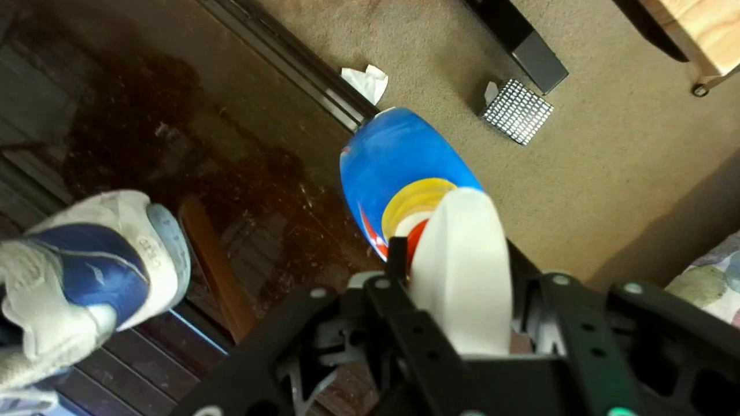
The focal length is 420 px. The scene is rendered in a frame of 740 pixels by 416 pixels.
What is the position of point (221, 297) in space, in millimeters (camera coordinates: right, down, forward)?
(-107, 62, 300)

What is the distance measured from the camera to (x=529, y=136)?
1074 millimetres

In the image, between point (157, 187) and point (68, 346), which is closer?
point (68, 346)

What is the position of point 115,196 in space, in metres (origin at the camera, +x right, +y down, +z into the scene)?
(-0.161, -0.009, 0.265)

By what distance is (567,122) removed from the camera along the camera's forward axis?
1175mm

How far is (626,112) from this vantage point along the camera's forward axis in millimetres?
1157

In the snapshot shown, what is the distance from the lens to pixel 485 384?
0.089 m

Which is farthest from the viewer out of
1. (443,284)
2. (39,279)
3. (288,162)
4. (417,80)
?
(417,80)

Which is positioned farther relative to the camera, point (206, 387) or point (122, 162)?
point (122, 162)

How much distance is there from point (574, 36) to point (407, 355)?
124.6 cm

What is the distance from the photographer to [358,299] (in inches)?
4.87

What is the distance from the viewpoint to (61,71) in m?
0.419

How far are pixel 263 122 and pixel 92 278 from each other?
0.779ft

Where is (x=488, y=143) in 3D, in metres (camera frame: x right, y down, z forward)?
(0.325, -0.191, 1.200)

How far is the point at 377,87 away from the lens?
1.155 metres

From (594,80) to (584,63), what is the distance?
52 millimetres

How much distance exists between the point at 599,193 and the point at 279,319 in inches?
51.34

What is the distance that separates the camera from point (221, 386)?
8.6 cm

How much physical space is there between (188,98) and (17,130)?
18.9 centimetres

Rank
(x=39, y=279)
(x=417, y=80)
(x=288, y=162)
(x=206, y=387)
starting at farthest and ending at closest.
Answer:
(x=417, y=80) → (x=288, y=162) → (x=39, y=279) → (x=206, y=387)

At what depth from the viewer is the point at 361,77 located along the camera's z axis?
3.779ft

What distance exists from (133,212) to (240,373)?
20.8 centimetres
